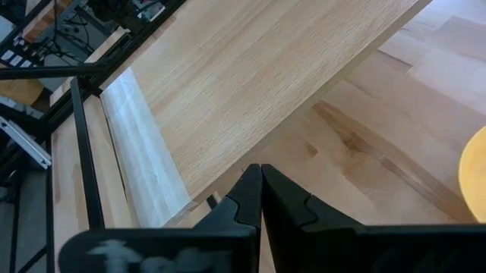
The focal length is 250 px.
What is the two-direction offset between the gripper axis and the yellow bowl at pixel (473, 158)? Go 17.0cm to the right and 2.7cm down.
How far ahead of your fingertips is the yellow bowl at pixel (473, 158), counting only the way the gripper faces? 7.8cm along the approach axis.
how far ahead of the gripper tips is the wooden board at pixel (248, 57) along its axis Around 11.1cm to go.
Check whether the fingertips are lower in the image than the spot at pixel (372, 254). No.
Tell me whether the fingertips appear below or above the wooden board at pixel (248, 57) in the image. In the image, the fingertips are below the wooden board at pixel (248, 57).
